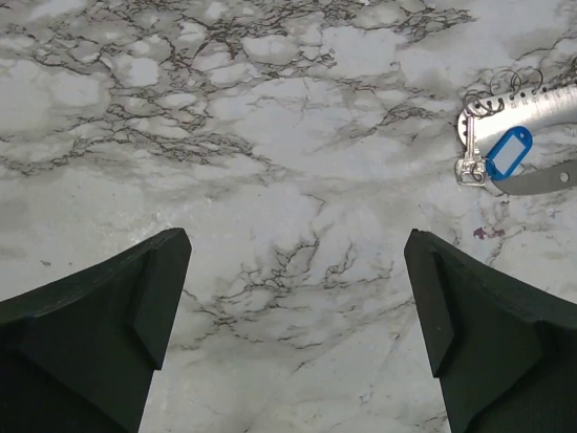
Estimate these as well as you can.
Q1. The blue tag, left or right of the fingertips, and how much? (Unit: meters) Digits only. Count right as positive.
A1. +0.156

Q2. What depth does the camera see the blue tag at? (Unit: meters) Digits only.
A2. 0.312

